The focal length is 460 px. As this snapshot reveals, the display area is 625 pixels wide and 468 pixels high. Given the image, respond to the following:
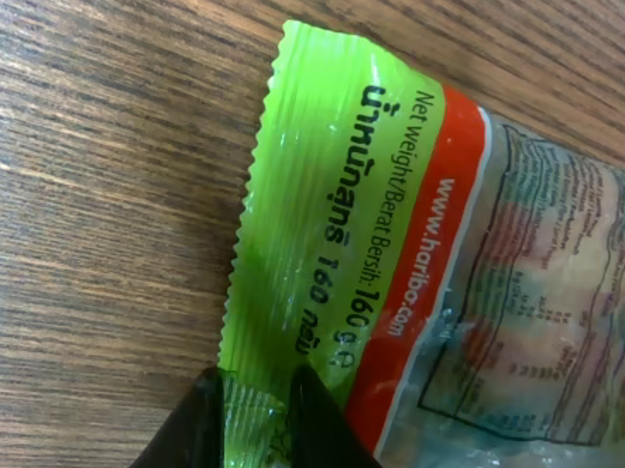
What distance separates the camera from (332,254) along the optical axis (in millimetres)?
86

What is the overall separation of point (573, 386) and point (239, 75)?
10.0 cm

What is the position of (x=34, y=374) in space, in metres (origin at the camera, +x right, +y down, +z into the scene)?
(-0.052, 0.027, 0.081)

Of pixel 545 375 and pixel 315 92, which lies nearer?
pixel 315 92

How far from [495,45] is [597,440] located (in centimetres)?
9.6

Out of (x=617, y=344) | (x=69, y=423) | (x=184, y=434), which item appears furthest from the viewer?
(x=617, y=344)

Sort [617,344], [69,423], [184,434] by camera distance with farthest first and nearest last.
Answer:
[617,344]
[69,423]
[184,434]

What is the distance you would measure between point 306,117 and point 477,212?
37 mm

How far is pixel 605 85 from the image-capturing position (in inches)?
4.36

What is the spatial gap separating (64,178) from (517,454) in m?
0.112

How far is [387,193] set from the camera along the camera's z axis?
3.34 inches

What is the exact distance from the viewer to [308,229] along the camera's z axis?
85mm

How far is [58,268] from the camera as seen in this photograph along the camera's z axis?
0.076 m

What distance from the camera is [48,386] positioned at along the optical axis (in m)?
0.083

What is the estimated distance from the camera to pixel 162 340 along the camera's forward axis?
89 mm

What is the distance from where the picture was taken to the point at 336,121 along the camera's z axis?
8.1 cm

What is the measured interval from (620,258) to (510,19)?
58 millimetres

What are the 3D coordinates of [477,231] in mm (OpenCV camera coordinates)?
(31, 0, 92)

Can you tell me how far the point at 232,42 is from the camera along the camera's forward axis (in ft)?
0.249

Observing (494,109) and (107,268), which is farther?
(494,109)

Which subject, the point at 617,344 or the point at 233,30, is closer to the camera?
the point at 233,30

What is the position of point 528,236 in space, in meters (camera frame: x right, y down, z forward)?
(0.043, 0.000, 0.096)

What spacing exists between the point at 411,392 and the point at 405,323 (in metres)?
0.016
